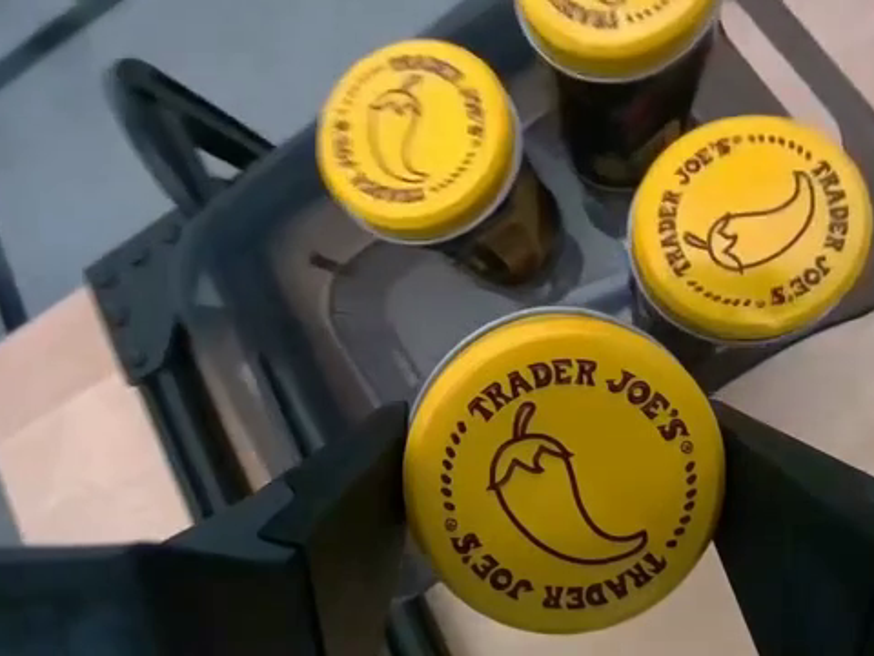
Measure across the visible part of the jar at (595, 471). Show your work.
True size ≈ 4.7 cm
Endpoints: (405, 471), (723, 471)
Apparent size = 723 - 405 = 318 px
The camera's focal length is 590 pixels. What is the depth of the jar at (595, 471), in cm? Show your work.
Depth = focal length × true size / apparent size = 590 × 4.7 / 318 = 8.7 cm
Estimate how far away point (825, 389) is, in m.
0.220
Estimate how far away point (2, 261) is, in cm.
137.3
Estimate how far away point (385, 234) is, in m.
0.143
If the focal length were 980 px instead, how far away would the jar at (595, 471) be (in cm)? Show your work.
Depth = focal length × true size / apparent size = 980 × 4.7 / 318 = 14.5 cm
